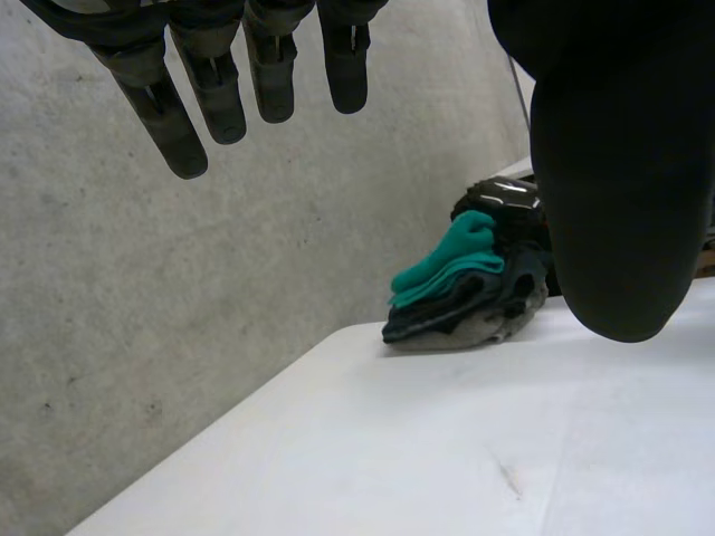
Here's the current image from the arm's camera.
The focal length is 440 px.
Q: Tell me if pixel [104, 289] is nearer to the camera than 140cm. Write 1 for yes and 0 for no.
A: 1
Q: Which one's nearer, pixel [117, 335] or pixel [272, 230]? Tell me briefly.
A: Of pixel [117, 335] and pixel [272, 230], the lower depth value goes to pixel [117, 335].
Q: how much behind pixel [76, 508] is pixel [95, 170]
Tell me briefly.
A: Pixel [95, 170] is farther from the camera than pixel [76, 508] by 8.7cm.
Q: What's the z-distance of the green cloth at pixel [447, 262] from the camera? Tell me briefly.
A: Looking through the camera, the green cloth at pixel [447, 262] is about 62.6cm away.
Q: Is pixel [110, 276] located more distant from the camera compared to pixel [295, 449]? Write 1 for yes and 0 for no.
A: 1
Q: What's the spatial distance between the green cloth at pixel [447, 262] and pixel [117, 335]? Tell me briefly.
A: Between the green cloth at pixel [447, 262] and pixel [117, 335], the distance is 48.3cm.
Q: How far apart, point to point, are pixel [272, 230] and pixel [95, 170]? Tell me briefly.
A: The distance from pixel [272, 230] to pixel [95, 170] is 33.3cm.
